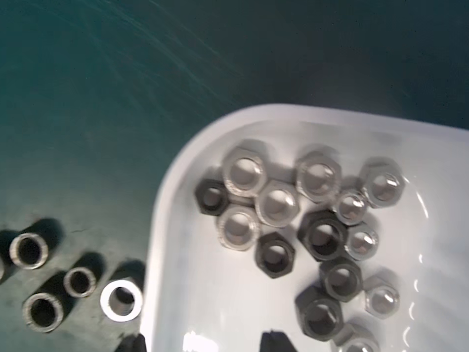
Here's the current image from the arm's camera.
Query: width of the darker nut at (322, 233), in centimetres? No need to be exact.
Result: 2
